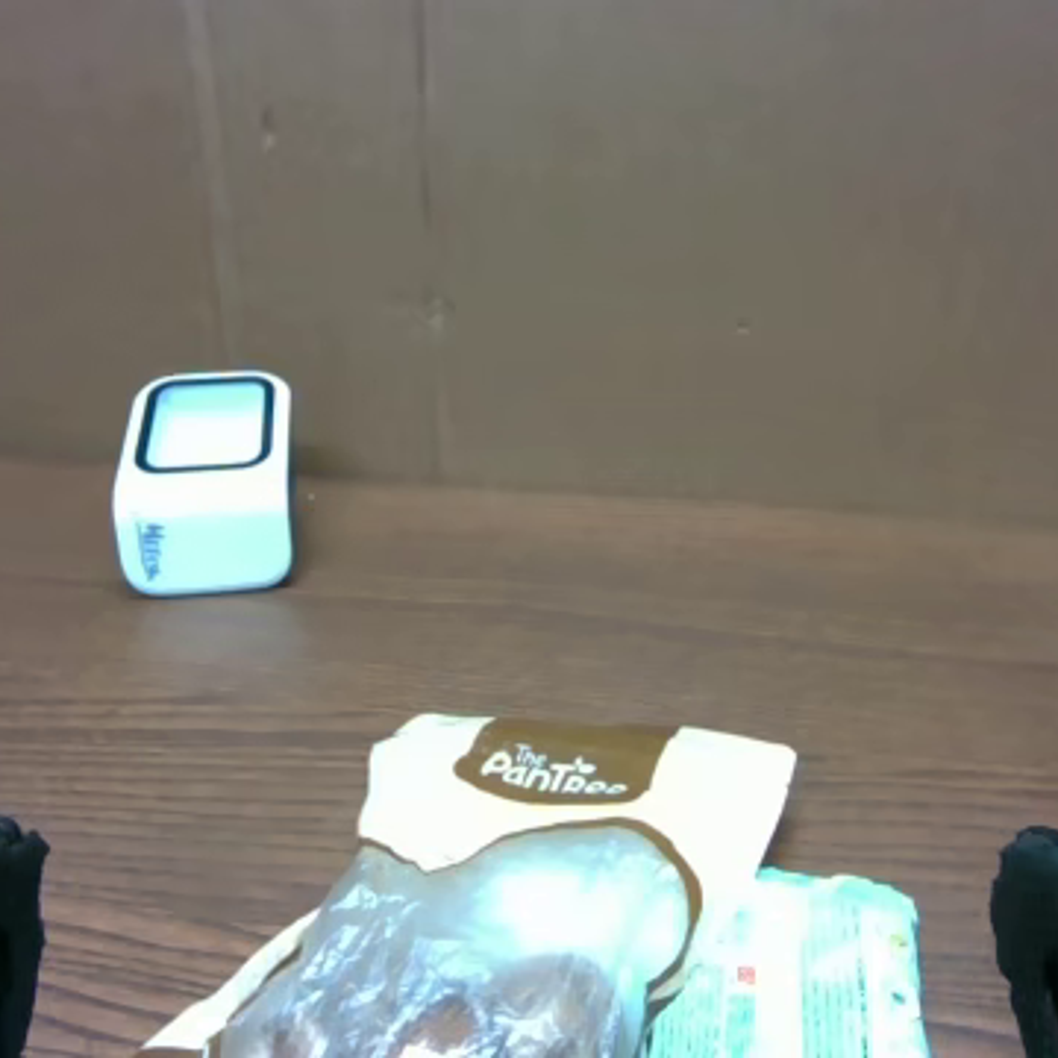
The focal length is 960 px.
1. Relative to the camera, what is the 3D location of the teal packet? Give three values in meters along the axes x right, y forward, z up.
(0.075, 0.274, -0.125)
